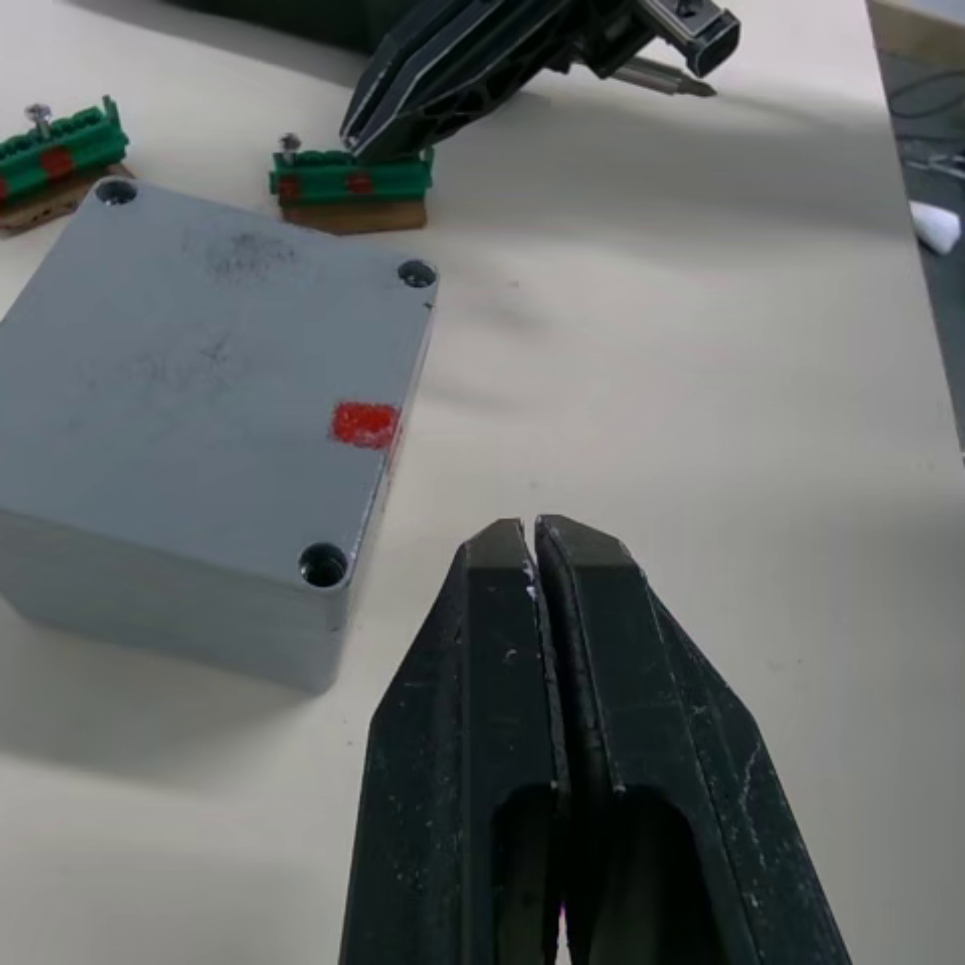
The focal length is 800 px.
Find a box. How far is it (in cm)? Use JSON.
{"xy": [175, 505], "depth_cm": 12.4}
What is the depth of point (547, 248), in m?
0.237
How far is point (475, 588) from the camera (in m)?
0.076
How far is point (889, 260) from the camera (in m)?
0.266
